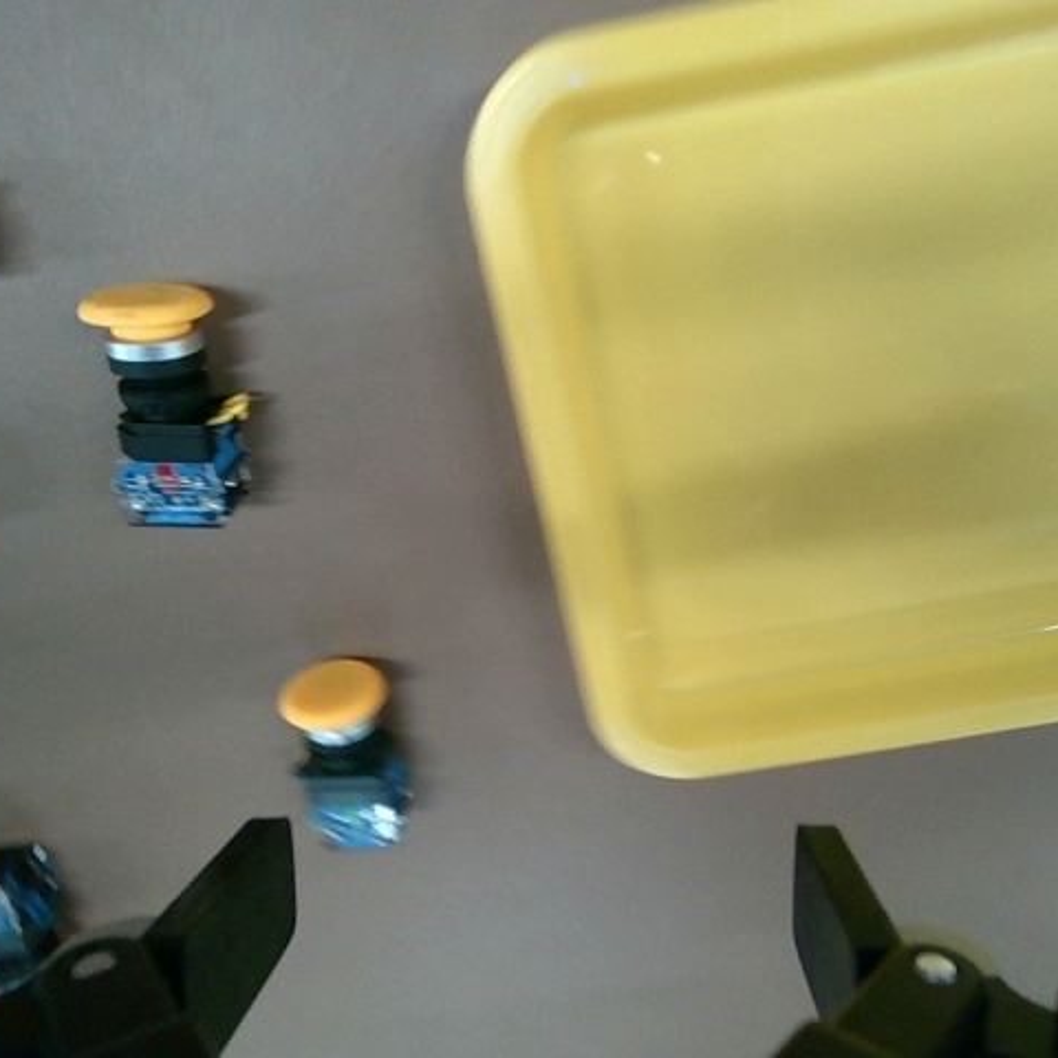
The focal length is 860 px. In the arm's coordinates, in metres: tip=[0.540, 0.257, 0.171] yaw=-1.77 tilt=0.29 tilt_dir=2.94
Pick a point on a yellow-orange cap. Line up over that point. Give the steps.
Yellow-orange cap: at (146, 314)
Going straight down, the gripper lands at: (573, 536)
Error right in the picture ~ -0.128 m
Error up in the picture ~ 0.080 m
Picture right, in the arm's axes = (cos(yaw), sin(yaw)) = (cos(-1.77), sin(-1.77)) = (-0.198, -0.980)
Picture up, in the arm's axes = (-sin(yaw), cos(yaw)) = (0.980, -0.198)
Move = error right * picture right + error up * picture up = -0.128 * (-0.198, -0.980) + 0.080 * (0.980, -0.198) = (0.104, 0.110) m
New position = tip + move = (0.540, 0.257) + (0.104, 0.110) = (0.644, 0.367) m
Length of the move = sqrt(0.104**2 + 0.110**2) = 0.151 m
Lined up to begin with (within 0.02 m)? 0.151 >= 0.02, so no
